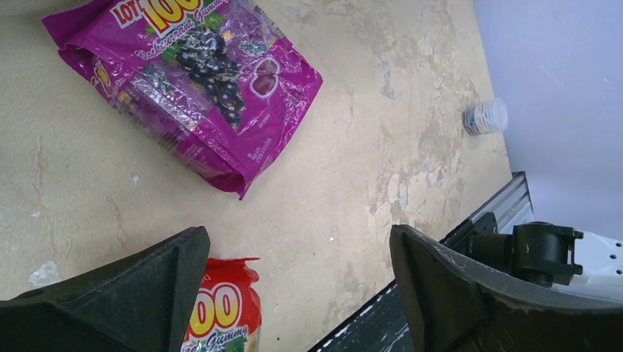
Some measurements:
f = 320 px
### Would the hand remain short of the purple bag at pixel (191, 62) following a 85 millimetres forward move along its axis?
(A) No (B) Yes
(B) Yes

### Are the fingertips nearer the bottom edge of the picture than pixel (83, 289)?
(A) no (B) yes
(A) no

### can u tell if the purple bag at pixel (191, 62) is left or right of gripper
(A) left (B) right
(A) left

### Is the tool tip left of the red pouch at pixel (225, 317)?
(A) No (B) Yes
(A) No

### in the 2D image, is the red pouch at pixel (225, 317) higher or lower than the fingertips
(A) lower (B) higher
(A) lower

